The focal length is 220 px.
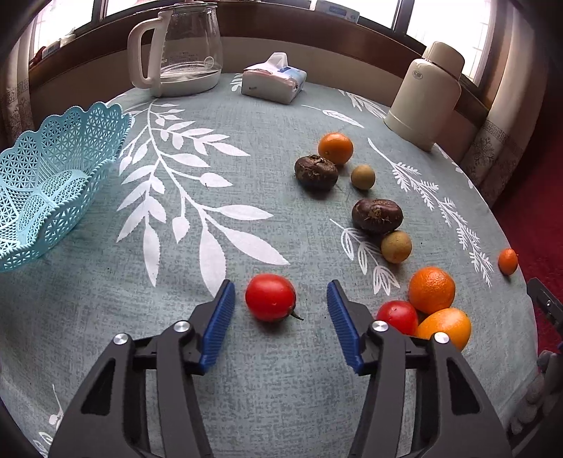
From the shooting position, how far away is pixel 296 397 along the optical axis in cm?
8.9

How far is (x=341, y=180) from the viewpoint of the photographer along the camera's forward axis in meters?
0.21

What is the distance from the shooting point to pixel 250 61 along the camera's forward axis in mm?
448

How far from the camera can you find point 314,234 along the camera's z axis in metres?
0.16

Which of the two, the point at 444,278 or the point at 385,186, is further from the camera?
the point at 385,186

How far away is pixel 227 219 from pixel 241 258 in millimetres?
34

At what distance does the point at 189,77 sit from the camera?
292 mm

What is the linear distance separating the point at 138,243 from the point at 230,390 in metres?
0.11

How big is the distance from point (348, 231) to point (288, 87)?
0.894 ft

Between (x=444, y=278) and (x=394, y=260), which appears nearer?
(x=444, y=278)

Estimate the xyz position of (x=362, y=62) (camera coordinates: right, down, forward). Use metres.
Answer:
(0.243, -0.491, 0.456)

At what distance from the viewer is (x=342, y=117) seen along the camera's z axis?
32.8cm

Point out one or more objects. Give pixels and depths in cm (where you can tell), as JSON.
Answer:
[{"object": "cream thermos", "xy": [427, 94], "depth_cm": 27.8}, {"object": "empty blue lattice basket", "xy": [52, 175]}, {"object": "glass kettle", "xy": [179, 49]}, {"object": "red tomato", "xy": [270, 297], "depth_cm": 10.5}, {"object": "tissue pack", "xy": [274, 79], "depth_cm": 29.5}]

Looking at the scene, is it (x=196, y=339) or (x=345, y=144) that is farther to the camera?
(x=345, y=144)

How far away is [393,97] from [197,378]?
0.79m

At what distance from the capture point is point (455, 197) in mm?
264

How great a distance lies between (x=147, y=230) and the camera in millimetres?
136

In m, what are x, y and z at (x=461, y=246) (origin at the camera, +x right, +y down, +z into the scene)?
(0.222, 0.018, 0.195)
